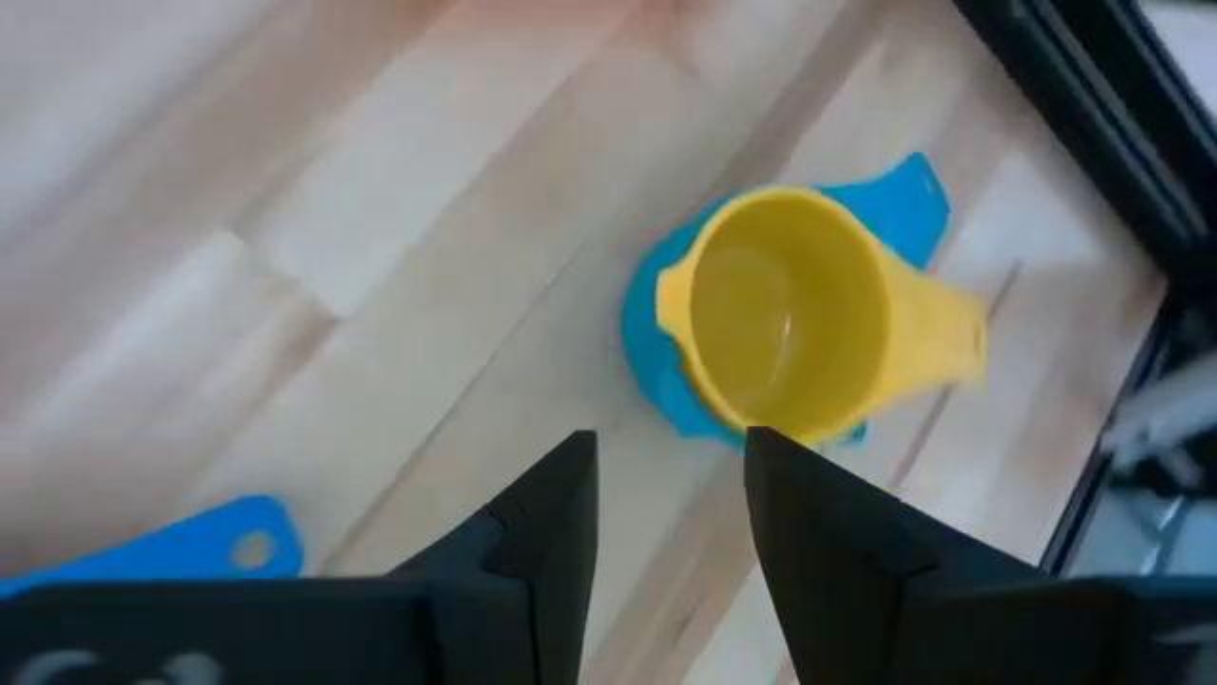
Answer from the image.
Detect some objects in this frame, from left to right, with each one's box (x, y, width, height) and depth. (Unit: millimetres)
- blue plastic utensil: [0, 497, 304, 100]; 156 mm
- yellow toy cup: [656, 186, 329, 257]; 238 mm

